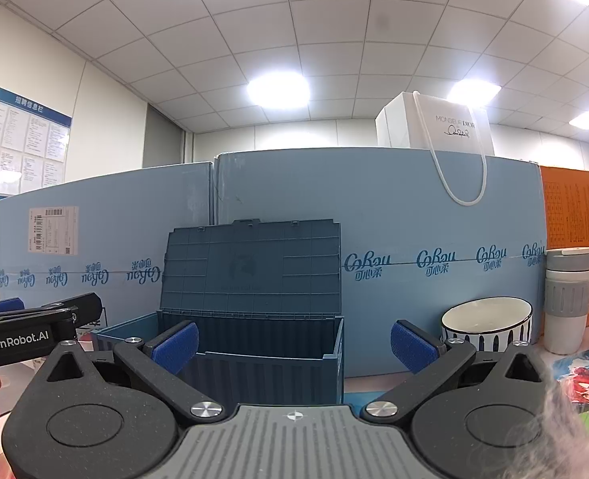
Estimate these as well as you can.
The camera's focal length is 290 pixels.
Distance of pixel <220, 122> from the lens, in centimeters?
393.3 centimeters.
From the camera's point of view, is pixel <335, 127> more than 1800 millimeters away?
yep
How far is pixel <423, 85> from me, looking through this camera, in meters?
It's roughly 2.895 meters from the lens.
